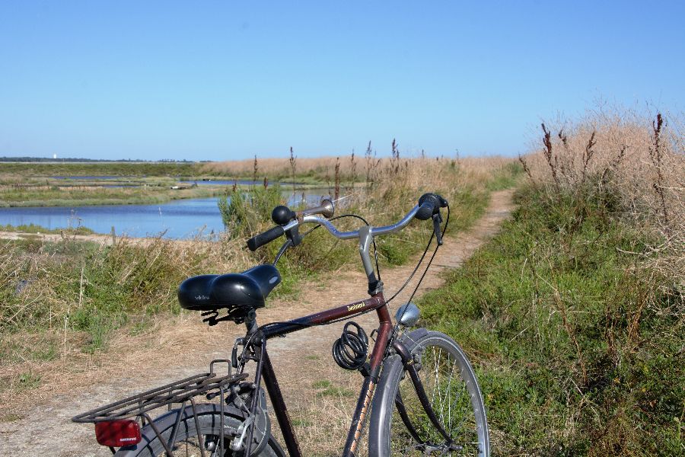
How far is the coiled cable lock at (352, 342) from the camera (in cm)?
217.0
